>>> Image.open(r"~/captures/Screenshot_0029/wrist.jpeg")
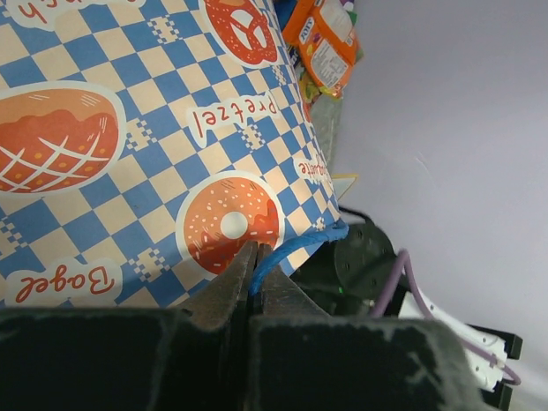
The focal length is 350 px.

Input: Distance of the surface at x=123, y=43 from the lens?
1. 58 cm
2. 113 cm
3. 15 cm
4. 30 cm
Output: 3
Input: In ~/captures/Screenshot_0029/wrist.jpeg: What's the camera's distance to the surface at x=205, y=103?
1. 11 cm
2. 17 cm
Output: 2
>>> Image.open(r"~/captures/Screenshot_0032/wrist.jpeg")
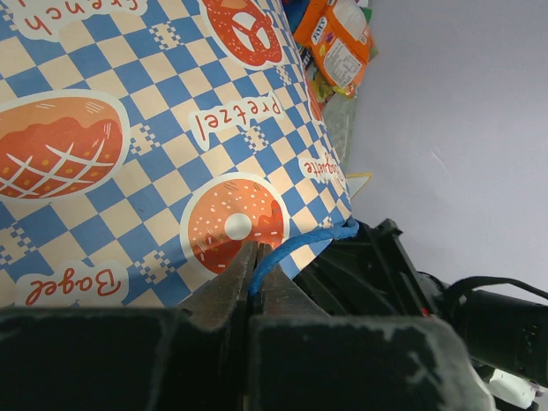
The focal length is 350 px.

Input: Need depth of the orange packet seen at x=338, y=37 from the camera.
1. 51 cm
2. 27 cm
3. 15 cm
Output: 1
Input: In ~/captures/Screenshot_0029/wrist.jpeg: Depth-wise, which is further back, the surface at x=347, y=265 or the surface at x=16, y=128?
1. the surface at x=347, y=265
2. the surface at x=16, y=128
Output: 1
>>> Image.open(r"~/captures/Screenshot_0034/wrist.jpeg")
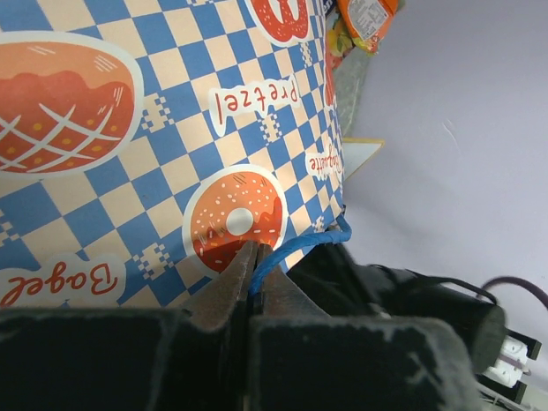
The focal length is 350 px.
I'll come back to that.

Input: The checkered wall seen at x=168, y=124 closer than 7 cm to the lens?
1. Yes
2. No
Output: 2
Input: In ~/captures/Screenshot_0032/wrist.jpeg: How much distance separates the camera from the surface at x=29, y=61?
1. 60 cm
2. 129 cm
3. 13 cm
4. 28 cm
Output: 3
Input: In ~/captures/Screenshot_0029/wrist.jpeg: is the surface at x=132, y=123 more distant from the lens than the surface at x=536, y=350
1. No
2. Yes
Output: 1
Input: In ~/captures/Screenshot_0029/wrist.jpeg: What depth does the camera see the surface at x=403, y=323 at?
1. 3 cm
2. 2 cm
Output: 1
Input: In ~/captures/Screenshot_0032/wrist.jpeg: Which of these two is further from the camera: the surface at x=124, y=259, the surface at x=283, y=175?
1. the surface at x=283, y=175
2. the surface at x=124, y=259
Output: 1
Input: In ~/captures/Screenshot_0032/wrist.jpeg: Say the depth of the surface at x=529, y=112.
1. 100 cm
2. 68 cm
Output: 2
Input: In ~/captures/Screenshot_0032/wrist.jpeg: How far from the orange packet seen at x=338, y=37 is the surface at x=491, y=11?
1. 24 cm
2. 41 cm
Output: 2
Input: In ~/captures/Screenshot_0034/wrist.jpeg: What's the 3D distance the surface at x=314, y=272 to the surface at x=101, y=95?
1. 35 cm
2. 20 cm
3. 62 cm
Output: 2
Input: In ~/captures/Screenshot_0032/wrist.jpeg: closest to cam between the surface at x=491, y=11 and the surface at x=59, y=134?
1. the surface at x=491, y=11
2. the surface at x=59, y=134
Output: 2
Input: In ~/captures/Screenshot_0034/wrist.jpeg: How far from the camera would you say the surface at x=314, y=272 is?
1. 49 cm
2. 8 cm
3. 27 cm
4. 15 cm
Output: 3
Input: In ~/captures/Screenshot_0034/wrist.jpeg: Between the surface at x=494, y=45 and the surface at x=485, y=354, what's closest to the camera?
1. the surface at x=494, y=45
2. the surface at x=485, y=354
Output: 2
